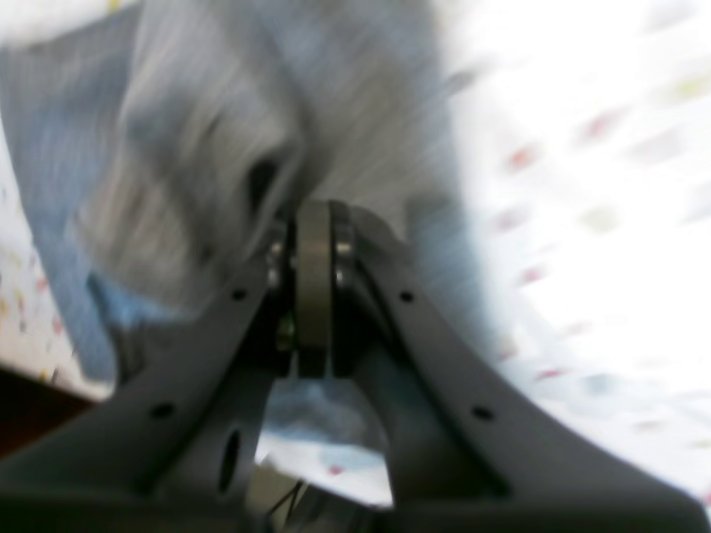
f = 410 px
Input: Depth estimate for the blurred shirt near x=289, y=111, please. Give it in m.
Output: 0.155 m
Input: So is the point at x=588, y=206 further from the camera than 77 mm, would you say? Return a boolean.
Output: true
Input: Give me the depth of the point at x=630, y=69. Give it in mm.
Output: 136 mm
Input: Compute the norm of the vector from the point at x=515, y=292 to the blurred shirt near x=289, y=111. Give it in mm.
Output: 114 mm
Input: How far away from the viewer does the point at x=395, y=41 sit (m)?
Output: 0.152 m
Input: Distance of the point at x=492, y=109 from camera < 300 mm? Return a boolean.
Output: true
